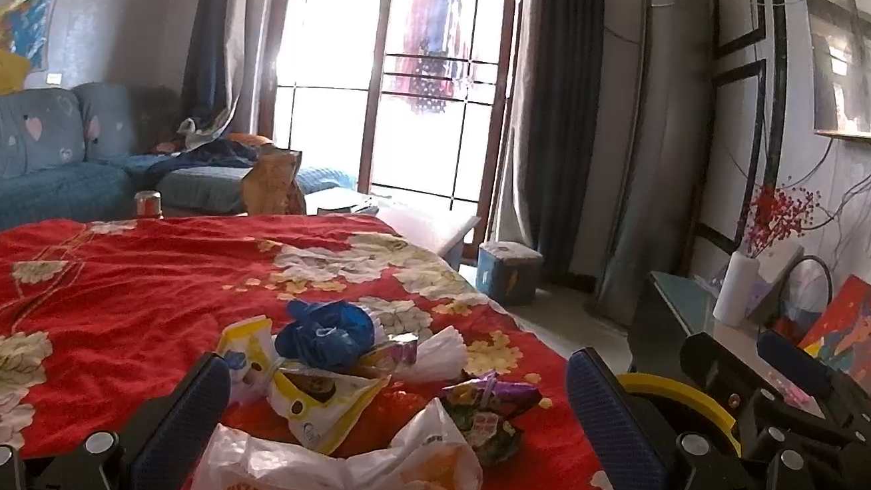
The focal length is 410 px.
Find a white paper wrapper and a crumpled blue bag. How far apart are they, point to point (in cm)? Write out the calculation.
White paper wrapper: pixel (436, 353), depth ~ 30.5 cm
Crumpled blue bag: pixel (329, 333), depth ~ 28.1 cm
Gap in the image plane ~ 8.0 cm
Depth gap = 30.5 - 28.1 = 2.4 cm
Distance = sqrt(gap in the image plane**2 + depth gap**2) = sqrt(8.0**2 + 2.4**2) = 8.4 cm
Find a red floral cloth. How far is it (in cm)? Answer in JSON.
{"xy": [80, 303], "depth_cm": 38.0}
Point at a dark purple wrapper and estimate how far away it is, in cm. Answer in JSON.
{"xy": [489, 413], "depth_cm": 29.5}
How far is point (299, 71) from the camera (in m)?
2.672
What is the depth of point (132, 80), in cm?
258.8
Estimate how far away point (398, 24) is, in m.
2.402
